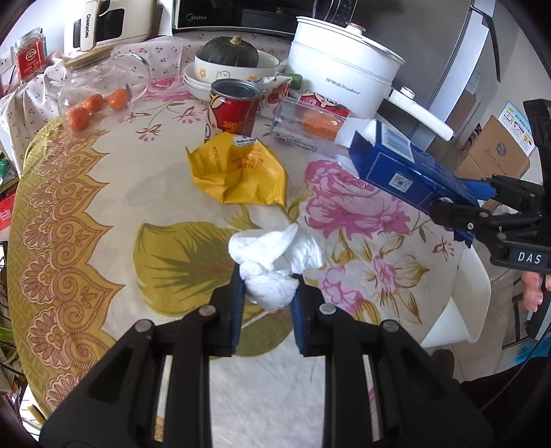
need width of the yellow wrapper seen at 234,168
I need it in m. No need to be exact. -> 0.09 m.
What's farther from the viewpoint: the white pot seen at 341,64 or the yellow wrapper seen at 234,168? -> The white pot.
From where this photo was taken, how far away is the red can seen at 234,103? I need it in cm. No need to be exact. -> 17 cm.
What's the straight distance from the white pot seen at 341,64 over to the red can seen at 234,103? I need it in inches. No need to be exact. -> 9 in.
